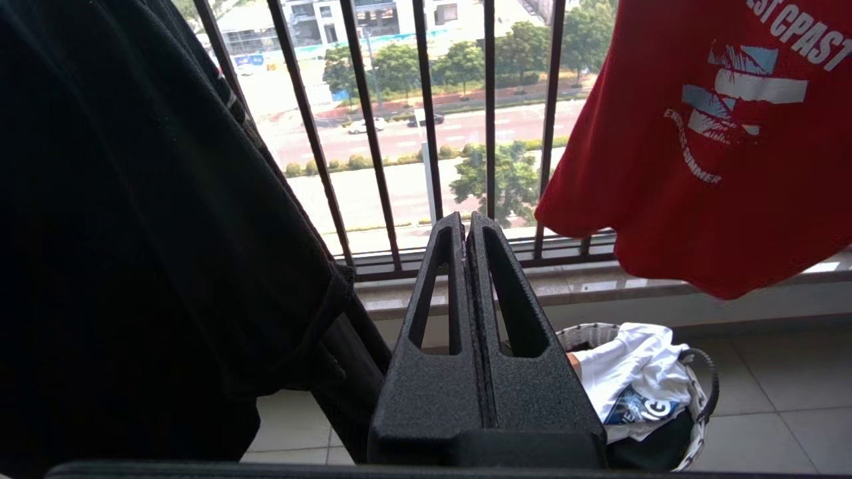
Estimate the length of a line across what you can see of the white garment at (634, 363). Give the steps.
True span: about 21.3 cm
Endpoints: (619, 329), (661, 425)
Span in the image = sqrt((661 - 619)^2 + (425 - 329)^2) = 105 px
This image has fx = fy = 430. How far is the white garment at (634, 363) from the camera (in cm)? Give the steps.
Depth = focal length * true span / span in the image = 430 * 21.3 / 105 = 87.2 cm
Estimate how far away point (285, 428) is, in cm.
129.7
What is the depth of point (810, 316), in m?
1.276
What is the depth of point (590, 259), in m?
1.201
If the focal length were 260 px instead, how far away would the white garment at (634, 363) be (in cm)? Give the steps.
Depth = focal length * true span / span in the image = 260 * 21.3 / 105 = 52.7 cm
